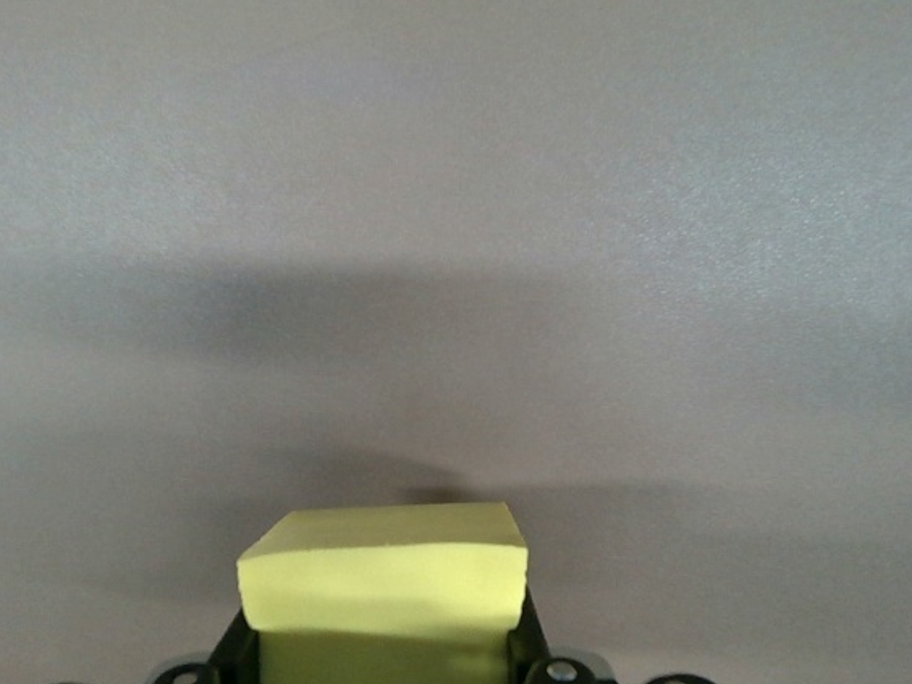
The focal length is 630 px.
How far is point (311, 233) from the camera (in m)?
0.214
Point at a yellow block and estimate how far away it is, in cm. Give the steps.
Pixel: (384, 607)
Opposite edges: (261, 642), (505, 634)
Size in pixels = √((505 − 261)² + (642 − 634)²) = 244 px
Physical size ≈ 5.1 cm
Distance from the camera = focal length × physical size ÷ size in pixels = 630 × 5.1 ÷ 244 = 13.2 cm
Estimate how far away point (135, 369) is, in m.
0.233
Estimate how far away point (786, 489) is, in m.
0.206
